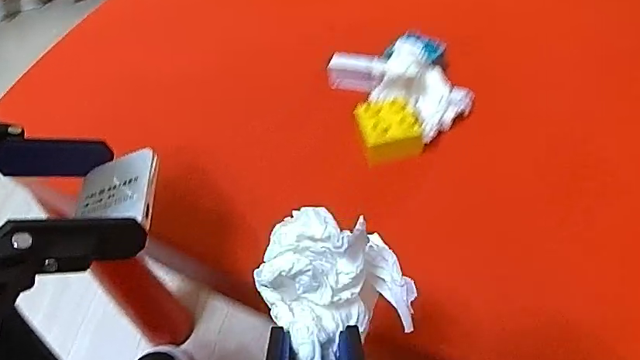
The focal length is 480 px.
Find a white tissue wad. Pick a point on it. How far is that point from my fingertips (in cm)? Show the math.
Where the fingertips would meet: pixel (313, 355), depth ≈ 12.9 cm
White tissue wad: pixel (320, 277), depth ≈ 13.0 cm
Ahead = object depth − fingertip depth = 13.0 − 12.9 = 0.1 cm
Right of the fingertips ≈ 0.2 cm
Down from the fingertips ≈ -2.2 cm
Total distance = √(ahead² + right² + down²) = √(0.1² + 0.2² + (-2.2)²) = 2.2 cm
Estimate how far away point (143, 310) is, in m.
0.642
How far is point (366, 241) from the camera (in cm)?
13.2
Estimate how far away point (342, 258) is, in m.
0.130
